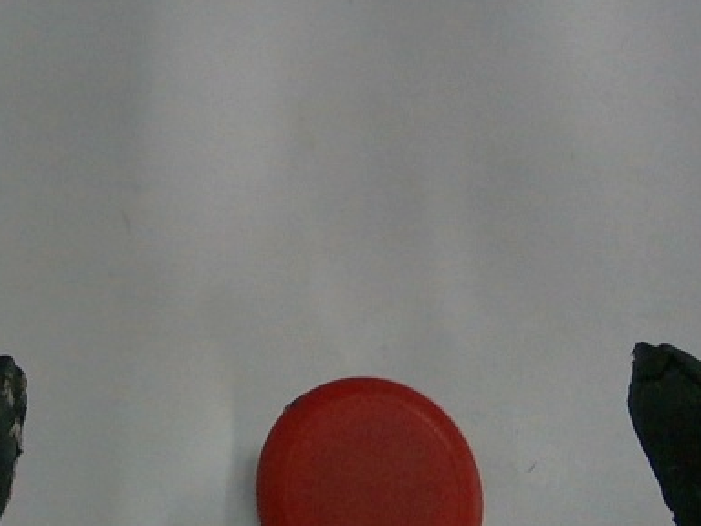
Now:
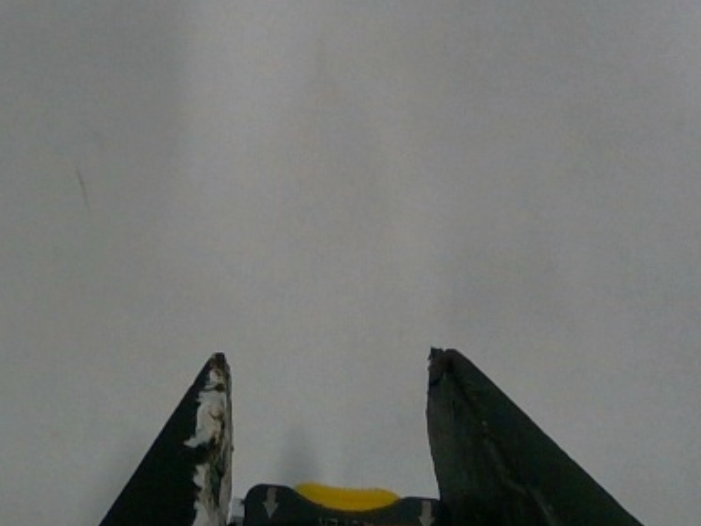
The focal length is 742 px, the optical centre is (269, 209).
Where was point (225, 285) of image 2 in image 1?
[269, 266]
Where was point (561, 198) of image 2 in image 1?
[495, 195]
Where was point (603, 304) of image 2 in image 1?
[526, 264]
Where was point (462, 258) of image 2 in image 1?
[428, 239]
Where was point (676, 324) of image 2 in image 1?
[577, 275]
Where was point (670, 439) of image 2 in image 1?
[573, 349]
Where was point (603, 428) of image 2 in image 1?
[526, 344]
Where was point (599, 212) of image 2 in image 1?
[522, 203]
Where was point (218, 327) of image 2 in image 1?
[266, 293]
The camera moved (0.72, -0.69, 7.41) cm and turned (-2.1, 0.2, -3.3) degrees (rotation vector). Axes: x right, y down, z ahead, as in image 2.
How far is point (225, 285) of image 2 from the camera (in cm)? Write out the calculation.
Same point in image 1: (269, 266)
Lens distortion: small
Corrected for the turn = (269, 266) rotated by (2.1, -0.2, 3.3) degrees = (264, 239)
Disparity in y = 239 - 285 = -46 px
Pixels from centre = 239 - 209 = 30 px
Depth = (focal length · move down - pixels from centre · move ahead) / disparity = (742 · (-0.69) - 30 · 7.41) / (-46) = (-511.98 - 222.3) / (-46) = -734.28 / (-46) = 16.0 cm
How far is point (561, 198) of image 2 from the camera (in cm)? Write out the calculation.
Same point in image 1: (495, 195)
Lens distortion: small
Corrected for the turn = (495, 195) rotated by (2.1, -0.2, 3.3) degrees = (494, 181)
Disparity in x = 494 - 561 = -67 px
Pixels from centre = 494 - 269 = 225 px
Depth = (focal length · move right - pixels from centre · move ahead) / disparity = (742 · 0.72 - 225 · 7.41) / (-67) = (534.24 - 1667.25) / (-67) = -1133.01 / (-67) = 16.9 cm
